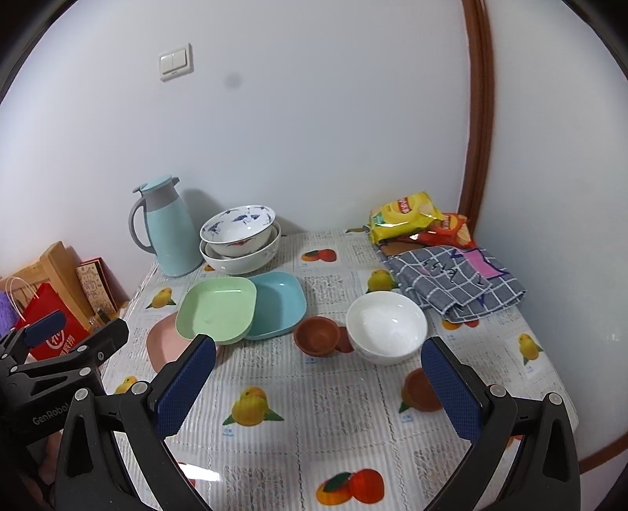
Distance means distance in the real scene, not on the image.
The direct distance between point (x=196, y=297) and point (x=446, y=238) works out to 0.566 m.
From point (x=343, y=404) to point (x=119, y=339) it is 0.286 m.
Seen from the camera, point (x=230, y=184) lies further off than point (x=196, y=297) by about 0.155 m.
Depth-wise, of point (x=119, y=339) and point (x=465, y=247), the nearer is point (x=119, y=339).
